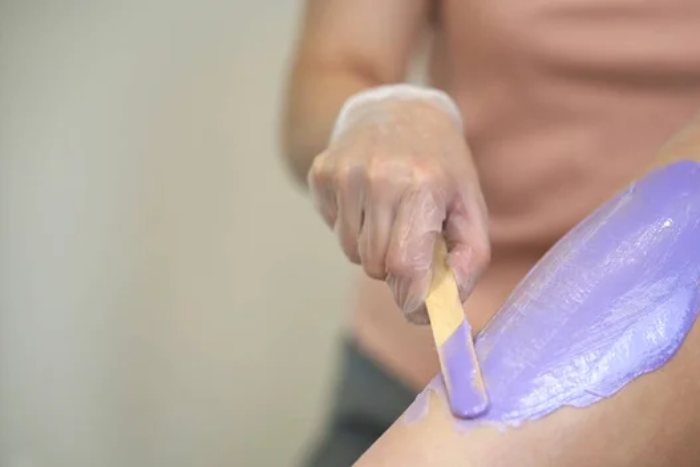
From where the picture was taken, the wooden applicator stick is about 27.4 inches away.
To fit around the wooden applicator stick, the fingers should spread 0.7 inches.
